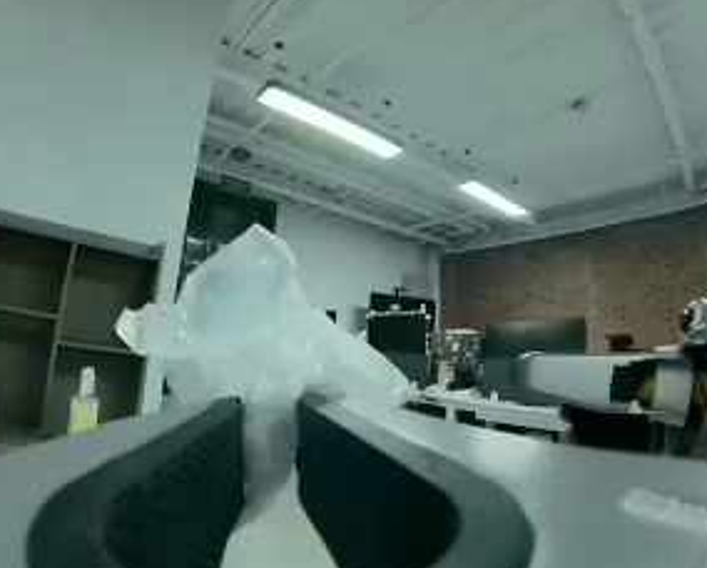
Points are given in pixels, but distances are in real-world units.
[INFO] Distance (the spot at pixel [75, 36], the spot at pixel [456, 342]): 282.5 cm
[INFO] Distance (the spot at pixel [115, 83], the spot at pixel [108, 320]): 81.6 cm
[INFO] Distance (the spot at pixel [506, 100], the spot at pixel [177, 145]): 262.6 cm
